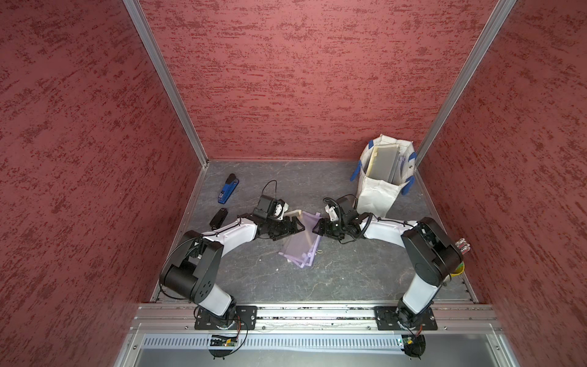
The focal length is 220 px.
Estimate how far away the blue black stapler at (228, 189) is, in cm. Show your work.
Edges: (222, 203), (235, 175)
Physical size ≈ 15.4 cm
Apparent size = √((235 − 222)² + (203 − 175)²) = 31 px
Distance = focal length × physical size ÷ apparent size = 220 × 15.4 ÷ 31 = 109.3 cm
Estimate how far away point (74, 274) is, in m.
0.560
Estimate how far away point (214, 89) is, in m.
0.941
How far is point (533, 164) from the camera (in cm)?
64.1
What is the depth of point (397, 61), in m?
0.851
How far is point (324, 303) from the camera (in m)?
0.810
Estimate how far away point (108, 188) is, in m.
0.641
